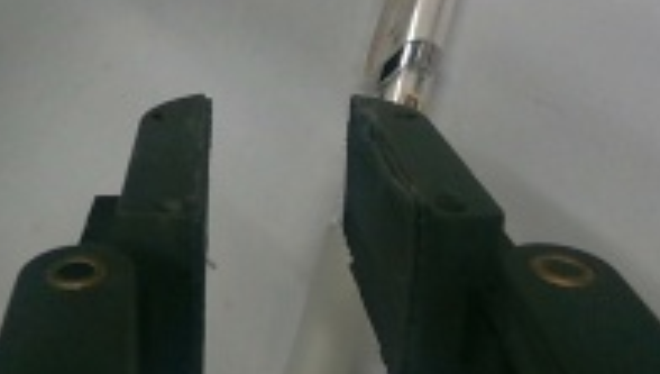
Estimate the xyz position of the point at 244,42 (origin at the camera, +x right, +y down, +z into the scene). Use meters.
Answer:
(-0.020, -0.034, 0.167)

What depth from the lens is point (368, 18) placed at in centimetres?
16.4

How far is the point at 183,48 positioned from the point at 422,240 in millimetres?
112

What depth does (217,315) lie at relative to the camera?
0.481 feet

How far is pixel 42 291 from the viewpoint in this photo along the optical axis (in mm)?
64

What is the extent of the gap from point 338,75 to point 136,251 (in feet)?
0.317

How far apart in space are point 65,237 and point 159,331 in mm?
95

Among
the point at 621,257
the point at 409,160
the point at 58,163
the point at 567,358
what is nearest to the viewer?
the point at 567,358

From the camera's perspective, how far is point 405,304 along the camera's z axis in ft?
0.252

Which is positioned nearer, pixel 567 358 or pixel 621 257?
pixel 567 358

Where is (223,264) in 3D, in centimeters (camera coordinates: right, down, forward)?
(-2.2, 1.6, 15.0)

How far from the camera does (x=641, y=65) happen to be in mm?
152

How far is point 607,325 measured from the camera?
6.6 centimetres

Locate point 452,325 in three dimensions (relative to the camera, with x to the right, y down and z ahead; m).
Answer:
(0.012, 0.013, 0.076)

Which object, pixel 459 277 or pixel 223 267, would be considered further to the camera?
pixel 223 267

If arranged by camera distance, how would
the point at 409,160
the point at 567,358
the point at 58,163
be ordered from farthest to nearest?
the point at 58,163, the point at 409,160, the point at 567,358

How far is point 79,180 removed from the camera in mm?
161

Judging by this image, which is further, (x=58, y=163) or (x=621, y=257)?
(x=58, y=163)

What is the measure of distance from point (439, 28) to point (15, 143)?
0.102 metres

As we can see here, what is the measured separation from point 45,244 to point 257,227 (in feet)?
0.159

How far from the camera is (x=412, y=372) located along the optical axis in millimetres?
79

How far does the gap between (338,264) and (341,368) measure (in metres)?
0.019

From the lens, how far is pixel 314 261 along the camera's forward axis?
0.147m
